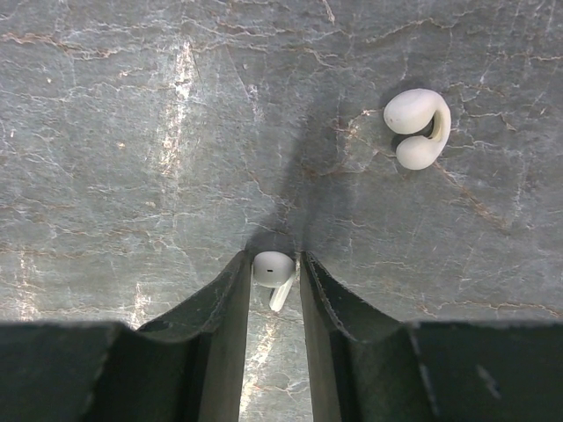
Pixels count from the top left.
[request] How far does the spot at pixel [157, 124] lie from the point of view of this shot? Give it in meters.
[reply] Looks like 0.133 meters.
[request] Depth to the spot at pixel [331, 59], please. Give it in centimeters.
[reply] I'd say 12.1 centimeters.
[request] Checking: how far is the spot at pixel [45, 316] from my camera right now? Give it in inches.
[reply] I'd estimate 6.8 inches.
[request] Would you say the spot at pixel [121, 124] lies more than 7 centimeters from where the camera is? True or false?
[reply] True
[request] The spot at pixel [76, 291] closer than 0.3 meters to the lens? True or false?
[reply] True
